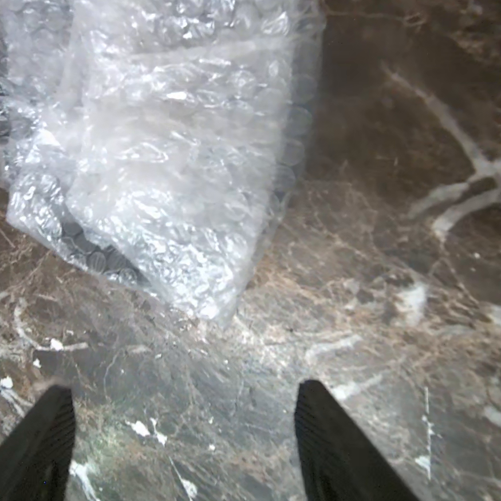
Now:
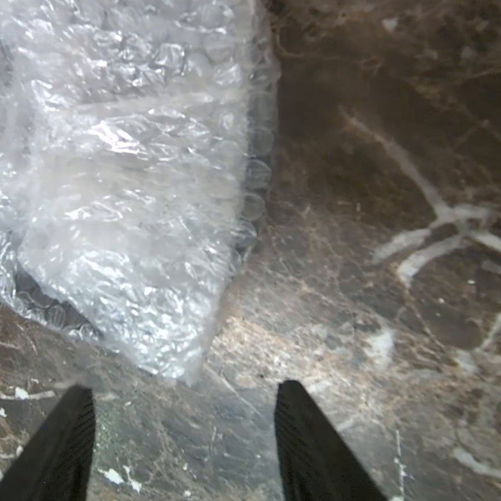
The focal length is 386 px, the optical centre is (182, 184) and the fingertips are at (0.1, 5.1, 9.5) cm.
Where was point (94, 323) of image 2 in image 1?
[135, 263]
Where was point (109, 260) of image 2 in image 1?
[154, 200]
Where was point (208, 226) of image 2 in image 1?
[249, 170]
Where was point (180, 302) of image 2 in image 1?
[218, 242]
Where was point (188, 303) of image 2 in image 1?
[226, 244]
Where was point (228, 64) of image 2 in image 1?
[276, 13]
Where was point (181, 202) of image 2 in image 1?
[224, 145]
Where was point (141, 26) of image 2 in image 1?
out of view
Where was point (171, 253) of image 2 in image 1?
[213, 196]
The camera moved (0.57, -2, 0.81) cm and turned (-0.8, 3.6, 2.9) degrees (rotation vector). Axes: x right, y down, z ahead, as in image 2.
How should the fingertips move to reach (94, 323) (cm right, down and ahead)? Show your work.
Same point in image 1: (135, 263)
Lens distortion: small
Corrected for the turn = (135, 263) rotated by (0.8, -3.6, -2.9) degrees = (114, 261)
Parallax in y = 261 − 323 = -62 px
Pixels from centre = 261 − 184 = 77 px
Depth = (focal length × move down − pixels from centre × move ahead) ÷ parallax = (386 × (-2) − 77 × 0.81) ÷ (-62) = (-772 − 62.37) ÷ (-62) = -834.37 ÷ (-62) = 13.5 cm
Right of the camera ≈ -3.1 cm
Down from the camera ≈ 4.5 cm
Offset = (right, down, depth) − fingertips = (-3.1, 4.5, 13.5) − (0.1, 5.1, 9.5) = (-3.2, -0.6, 4.0) cm
Between the fingers? no
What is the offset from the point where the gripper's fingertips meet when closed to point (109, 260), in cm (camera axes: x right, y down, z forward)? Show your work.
Same point in image 1: (154, 200)
Lens distortion: small
Corrected for the turn = (154, 200) rotated by (0.8, -3.6, -2.9) degrees = (130, 197)
Parallax in y = 197 − 260 = -63 px
Pixels from centre = 197 − 184 = 13 px
Depth = (focal length × move down − pixels from centre × move ahead) ÷ parallax = (386 × (-2) − 13 × 0.81) ÷ (-63) = (-772 − 10.53) ÷ (-63) = -782.53 ÷ (-63) = 12.4 cm
Right of the camera = (x − centre x) × depth ÷ focal length = (109 − 182) × 12.4 ÷ 386 = -2.3 cm
Down from the camera = (y − centre y) × depth ÷ focal length = (260 − 184) × 12.4 ÷ 386 = 2.4 cm
Offset = (right, down, depth) − fingertips = (-2.3, 2.4, 12.4) − (0.1, 5.1, 9.5) = (-2.4, -2.7, 2.9) cm
Between the fingers? no
